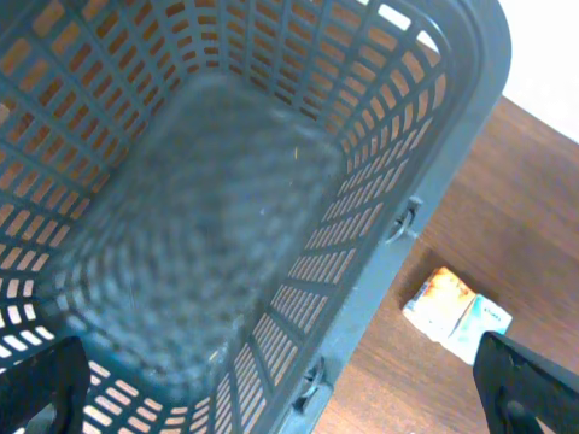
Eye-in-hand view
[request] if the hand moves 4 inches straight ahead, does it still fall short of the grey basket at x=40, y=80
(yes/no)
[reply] Yes.
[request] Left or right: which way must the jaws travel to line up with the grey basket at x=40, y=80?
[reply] left
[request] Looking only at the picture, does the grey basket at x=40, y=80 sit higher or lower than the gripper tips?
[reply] Higher.
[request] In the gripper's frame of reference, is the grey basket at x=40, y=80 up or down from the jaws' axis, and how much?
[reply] Up: 1.5 inches.
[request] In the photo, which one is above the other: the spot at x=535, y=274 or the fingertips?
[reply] The spot at x=535, y=274.
